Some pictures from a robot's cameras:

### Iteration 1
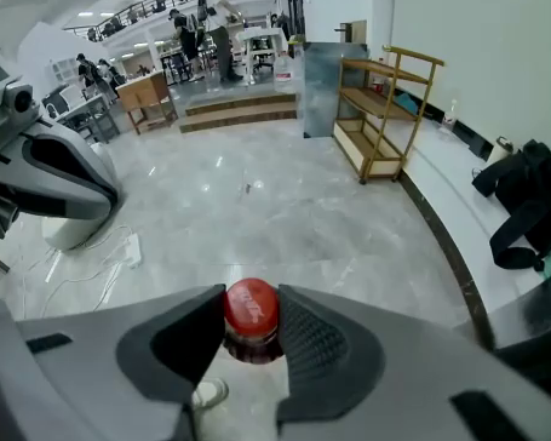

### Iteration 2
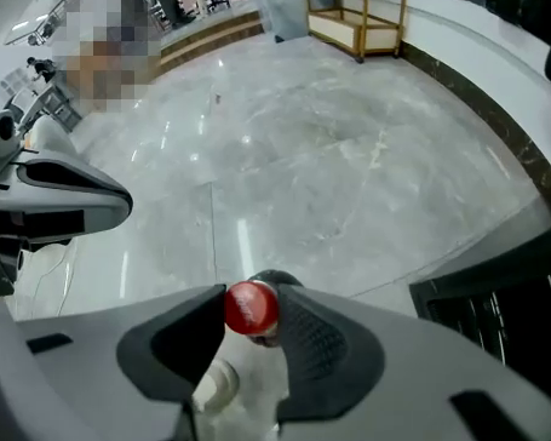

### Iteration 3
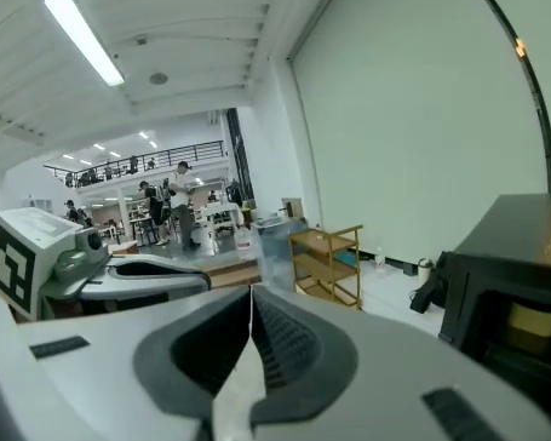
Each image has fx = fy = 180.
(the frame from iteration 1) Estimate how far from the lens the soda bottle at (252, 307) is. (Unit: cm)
10.6 cm

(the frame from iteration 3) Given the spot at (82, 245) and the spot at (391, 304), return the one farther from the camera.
the spot at (391, 304)

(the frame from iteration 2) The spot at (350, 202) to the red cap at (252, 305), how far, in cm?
40.9 cm

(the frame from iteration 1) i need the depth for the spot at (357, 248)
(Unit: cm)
90.7 cm

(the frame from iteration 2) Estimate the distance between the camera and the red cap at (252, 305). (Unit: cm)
11.0 cm

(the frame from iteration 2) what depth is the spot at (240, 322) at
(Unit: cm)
10.7 cm

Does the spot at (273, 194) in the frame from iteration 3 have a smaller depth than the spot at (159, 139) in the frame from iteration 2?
nope

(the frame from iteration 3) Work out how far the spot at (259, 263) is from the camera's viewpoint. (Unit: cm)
226.7 cm

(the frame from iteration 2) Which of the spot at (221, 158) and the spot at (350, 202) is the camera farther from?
the spot at (221, 158)

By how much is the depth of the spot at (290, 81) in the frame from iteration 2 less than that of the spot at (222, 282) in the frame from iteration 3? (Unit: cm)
166.2 cm

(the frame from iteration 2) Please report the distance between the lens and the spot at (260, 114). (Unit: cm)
66.6 cm

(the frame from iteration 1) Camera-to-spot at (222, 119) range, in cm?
196.2 cm

